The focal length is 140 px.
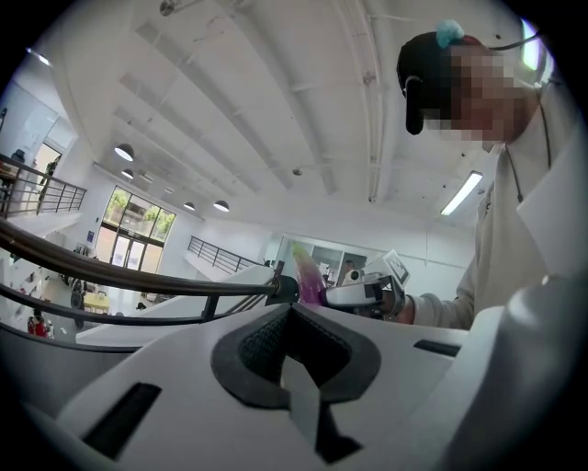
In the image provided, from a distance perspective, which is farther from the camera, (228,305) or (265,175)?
(265,175)

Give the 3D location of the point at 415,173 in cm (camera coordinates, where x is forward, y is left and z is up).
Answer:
(211.7, -251.2, 120.9)

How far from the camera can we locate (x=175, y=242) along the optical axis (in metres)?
5.57

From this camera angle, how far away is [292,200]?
15.119ft

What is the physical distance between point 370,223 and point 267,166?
3.24m

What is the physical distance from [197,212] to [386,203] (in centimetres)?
811.2

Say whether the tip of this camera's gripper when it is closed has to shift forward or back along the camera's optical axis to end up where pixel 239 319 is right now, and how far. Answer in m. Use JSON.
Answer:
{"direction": "back", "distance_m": 0.034}

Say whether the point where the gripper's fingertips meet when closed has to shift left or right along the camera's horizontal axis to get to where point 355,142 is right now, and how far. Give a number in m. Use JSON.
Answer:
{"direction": "right", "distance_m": 1.209}

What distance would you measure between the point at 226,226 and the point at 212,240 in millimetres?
980

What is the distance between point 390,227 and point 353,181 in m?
1.52

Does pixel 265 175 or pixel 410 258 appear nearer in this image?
pixel 410 258

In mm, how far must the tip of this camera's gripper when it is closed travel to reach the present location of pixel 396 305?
176

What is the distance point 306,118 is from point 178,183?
252.24 inches

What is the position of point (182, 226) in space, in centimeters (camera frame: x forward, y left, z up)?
(589.4, 552.9, 30.7)

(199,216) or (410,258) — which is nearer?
(410,258)

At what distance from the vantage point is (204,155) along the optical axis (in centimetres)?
371.3

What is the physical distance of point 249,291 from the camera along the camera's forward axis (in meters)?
0.97

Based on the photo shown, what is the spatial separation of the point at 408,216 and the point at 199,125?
235.34 inches

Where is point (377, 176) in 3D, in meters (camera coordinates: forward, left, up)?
(2.487, -1.767, 1.180)

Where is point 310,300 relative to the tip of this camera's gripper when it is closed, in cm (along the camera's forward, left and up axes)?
(6.0, -1.7, -3.5)

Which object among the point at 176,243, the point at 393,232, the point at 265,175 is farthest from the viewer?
the point at 176,243

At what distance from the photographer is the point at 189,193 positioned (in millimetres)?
5818

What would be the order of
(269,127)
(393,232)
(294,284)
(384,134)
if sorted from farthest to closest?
(393,232) > (269,127) > (384,134) > (294,284)

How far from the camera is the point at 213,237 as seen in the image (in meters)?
5.88

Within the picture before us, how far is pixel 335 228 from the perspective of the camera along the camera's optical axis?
3664 millimetres

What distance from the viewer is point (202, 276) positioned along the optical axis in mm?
5267

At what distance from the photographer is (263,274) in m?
3.50
